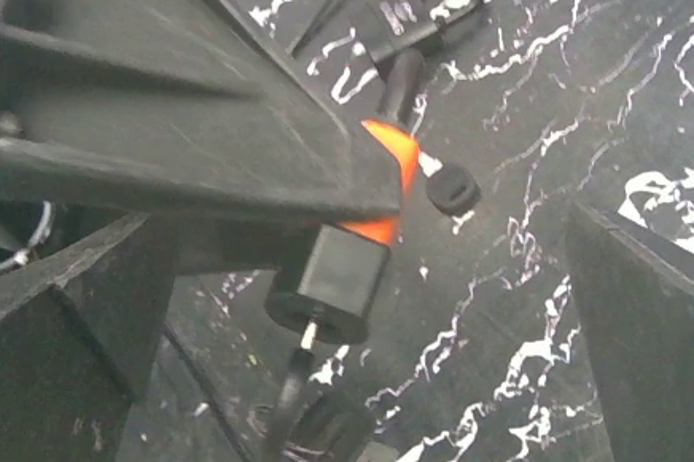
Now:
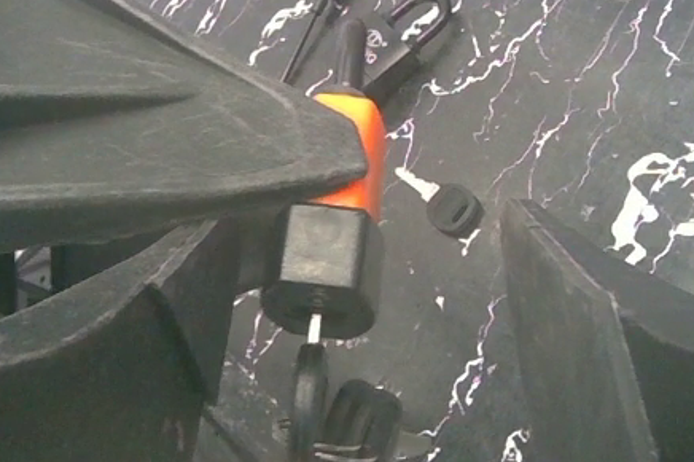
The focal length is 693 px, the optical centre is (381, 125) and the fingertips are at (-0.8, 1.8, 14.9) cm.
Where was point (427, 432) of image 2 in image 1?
[390, 391]
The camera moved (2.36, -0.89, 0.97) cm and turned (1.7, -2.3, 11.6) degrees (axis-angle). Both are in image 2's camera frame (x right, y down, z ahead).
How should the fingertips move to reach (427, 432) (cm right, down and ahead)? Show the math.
Match in image 1: (390, 391)
Lens distortion: small
With the camera's turn undone = (390, 391) rotated by (-1.7, 2.3, -11.6) degrees = (474, 405)
Shift in x = 474 - 427 = 47 px
Pixels from centre = 474 - 381 = 93 px
Depth = (focal length * move right - pixels from centre * move ahead) / shift = (693 * 2.36 - 93 * 0.97) / 47 = (1635.48 - 90.21) / 47 = 1545.27 / 47 = 32.9 cm
Right of the camera = (x - centre x) * depth / focal length = (427 - 381) * 32.9 / 693 = 2.2 cm
Down from the camera = (y - centre y) * depth / focal length = (432 - 125) * 32.9 / 693 = 14.6 cm
Offset = (right, down, depth) - fingertips = (2.2, 14.6, 32.9) - (-0.8, 1.8, 14.9) = (3.0, 12.8, 18.0) cm
If I closed now, would that point be between the fingertips? no
